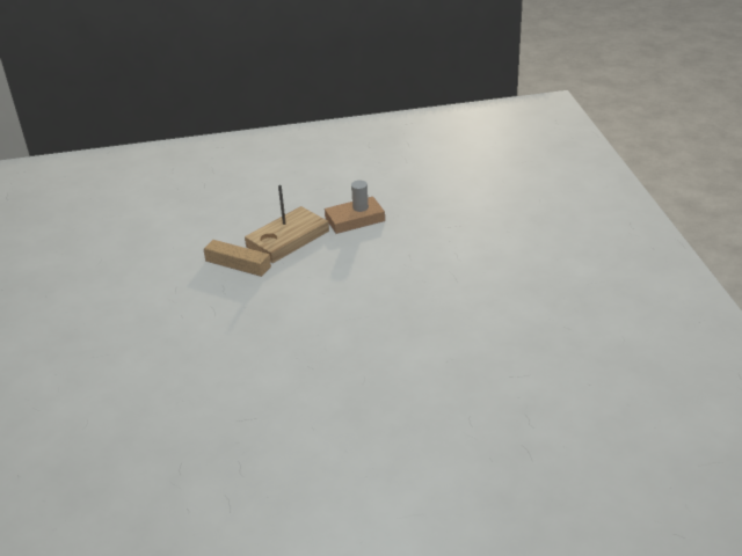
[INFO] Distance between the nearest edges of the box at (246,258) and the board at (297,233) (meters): 0.007
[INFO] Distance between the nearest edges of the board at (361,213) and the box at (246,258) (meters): 0.091
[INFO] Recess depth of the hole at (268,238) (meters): 0.006
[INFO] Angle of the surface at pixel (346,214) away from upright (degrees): 88
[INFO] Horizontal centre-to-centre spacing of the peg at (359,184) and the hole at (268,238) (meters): 0.117
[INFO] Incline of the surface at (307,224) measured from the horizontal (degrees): 1
